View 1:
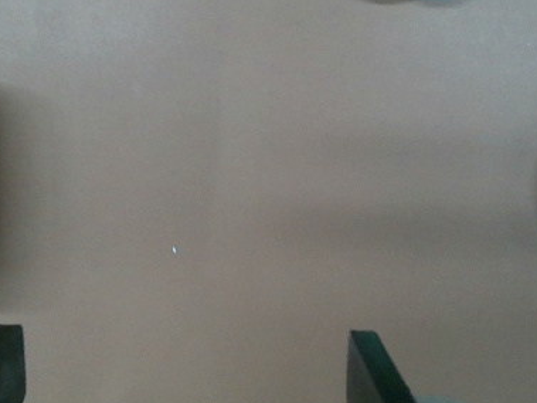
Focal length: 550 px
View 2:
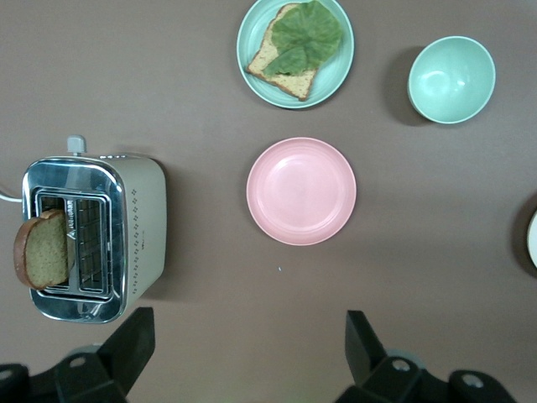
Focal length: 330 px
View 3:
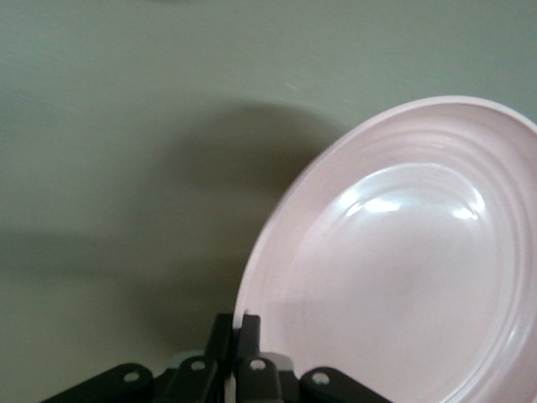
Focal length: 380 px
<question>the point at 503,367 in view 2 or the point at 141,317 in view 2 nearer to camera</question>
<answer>It looks like the point at 141,317 in view 2 is nearer.</answer>
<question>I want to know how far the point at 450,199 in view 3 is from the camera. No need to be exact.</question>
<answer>That's 17 centimetres.</answer>
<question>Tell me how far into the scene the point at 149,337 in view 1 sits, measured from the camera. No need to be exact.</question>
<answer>It's roughly 67 centimetres from the lens.</answer>
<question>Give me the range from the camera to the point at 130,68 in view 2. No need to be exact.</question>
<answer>It's roughly 59 centimetres from the lens.</answer>
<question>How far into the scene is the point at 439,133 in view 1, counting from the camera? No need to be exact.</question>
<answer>The depth is 63 centimetres.</answer>
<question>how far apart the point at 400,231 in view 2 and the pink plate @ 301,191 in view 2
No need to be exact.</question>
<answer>Straight line: 20 centimetres.</answer>
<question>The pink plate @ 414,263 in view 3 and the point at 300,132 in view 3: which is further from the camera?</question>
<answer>It would be the point at 300,132 in view 3.</answer>
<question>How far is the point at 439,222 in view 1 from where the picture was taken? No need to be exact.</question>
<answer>Somewhere near 65 centimetres.</answer>
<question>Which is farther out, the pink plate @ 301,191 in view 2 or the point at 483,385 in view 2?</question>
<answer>That's the pink plate @ 301,191 in view 2.</answer>
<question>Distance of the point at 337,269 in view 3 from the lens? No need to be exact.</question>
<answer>17 centimetres, roughly.</answer>
